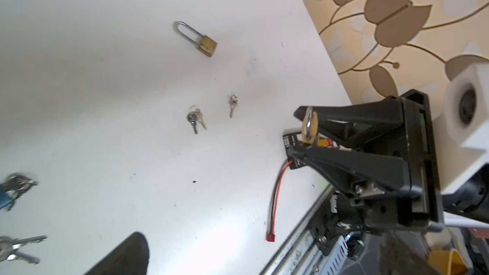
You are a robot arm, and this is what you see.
Input: Suppose the gripper picks items starting from the bottom of the frame and working up. Which of the long-shackled brass padlock at (x=207, y=46) or the key at (x=190, y=115) does it pick second?
a) the key
b) the long-shackled brass padlock
Output: b
Input: Should an alarm that triggers when the long-shackled brass padlock at (x=207, y=46) is right of the gripper in the camera view stay silent?
a) yes
b) no
Output: a
